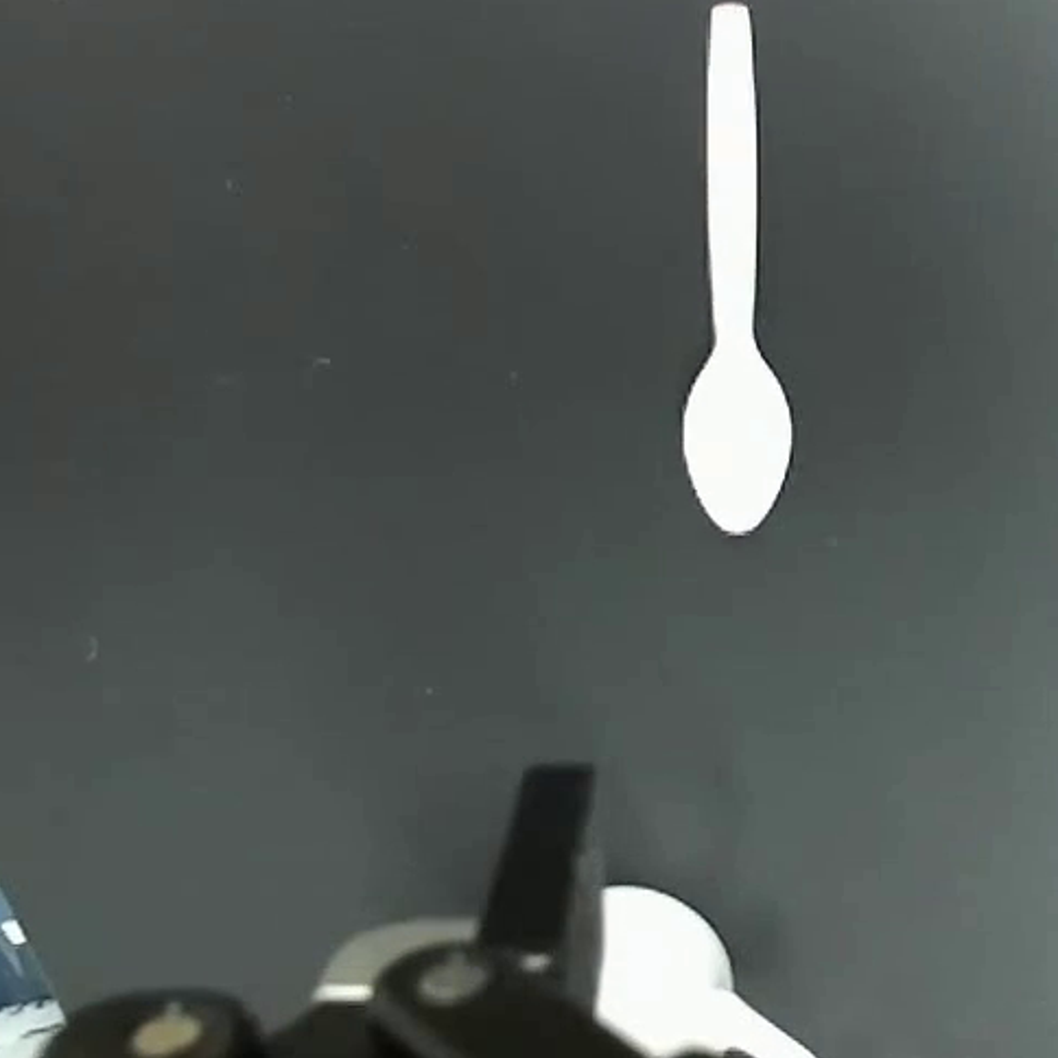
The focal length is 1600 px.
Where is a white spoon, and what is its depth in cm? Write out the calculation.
Position in the image: (737, 412)
Endpoints: (736, 5), (736, 534)
Apparent size = 534 − 5 = 529 px
Real size ≈ 15.0 cm
Distance = focal length × real size / apparent size = 1600 × 15.0 / 529 = 45.4 cm
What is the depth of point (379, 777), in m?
0.550
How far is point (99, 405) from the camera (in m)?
0.517
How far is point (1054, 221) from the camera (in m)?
0.447
